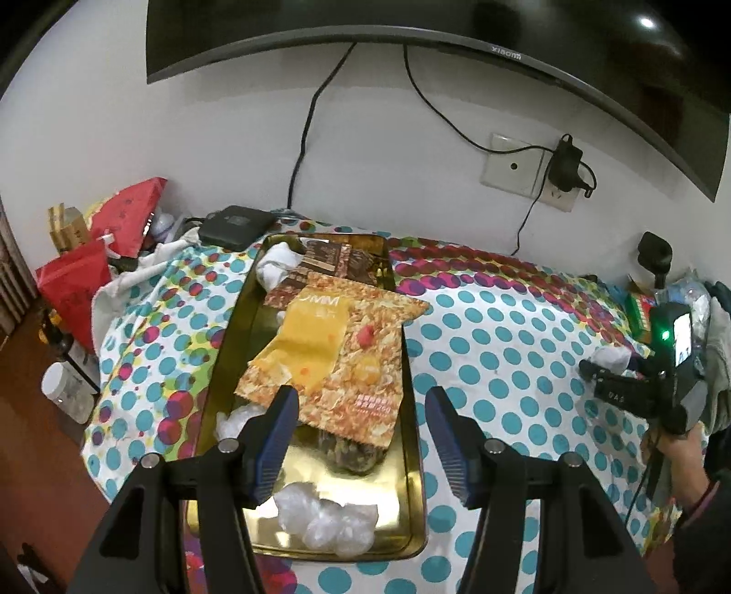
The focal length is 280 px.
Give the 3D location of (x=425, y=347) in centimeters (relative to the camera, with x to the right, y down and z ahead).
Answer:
(7.0, 3.5, 29.8)

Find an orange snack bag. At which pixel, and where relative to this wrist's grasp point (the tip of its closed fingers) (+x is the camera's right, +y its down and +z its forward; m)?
(346, 356), offset (-0.009, -0.005, 0.069)

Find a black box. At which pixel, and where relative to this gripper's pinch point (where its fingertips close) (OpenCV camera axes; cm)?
[237,224], offset (-20.3, -18.6, 28.5)

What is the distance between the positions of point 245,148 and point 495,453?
512mm

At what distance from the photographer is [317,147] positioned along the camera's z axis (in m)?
0.38

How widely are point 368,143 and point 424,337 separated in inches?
11.49

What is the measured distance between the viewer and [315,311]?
20.8cm

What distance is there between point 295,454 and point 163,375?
0.566 ft

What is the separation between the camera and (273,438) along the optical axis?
81 mm

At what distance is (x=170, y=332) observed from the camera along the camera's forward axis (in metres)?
0.28

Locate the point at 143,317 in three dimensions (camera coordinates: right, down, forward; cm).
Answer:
(-30.5, 0.3, 30.7)

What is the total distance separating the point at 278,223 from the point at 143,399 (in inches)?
13.75

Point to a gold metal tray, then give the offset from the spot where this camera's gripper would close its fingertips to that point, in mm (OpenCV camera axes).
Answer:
(410, 457), offset (39, 74, 62)

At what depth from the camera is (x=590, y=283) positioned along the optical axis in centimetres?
41.5

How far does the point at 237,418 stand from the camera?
0.18 meters

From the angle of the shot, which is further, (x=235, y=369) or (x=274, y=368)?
(x=235, y=369)

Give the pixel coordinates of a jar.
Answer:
[64,388]

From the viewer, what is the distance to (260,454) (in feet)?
0.23

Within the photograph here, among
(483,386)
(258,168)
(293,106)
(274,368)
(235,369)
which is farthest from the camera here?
(258,168)

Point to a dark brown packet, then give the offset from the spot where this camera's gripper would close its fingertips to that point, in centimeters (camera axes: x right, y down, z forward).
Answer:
(338, 260), offset (-2.3, -9.1, 15.6)

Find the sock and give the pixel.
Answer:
(612, 356)

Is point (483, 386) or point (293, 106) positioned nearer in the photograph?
point (483, 386)

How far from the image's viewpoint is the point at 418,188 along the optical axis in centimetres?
39.8
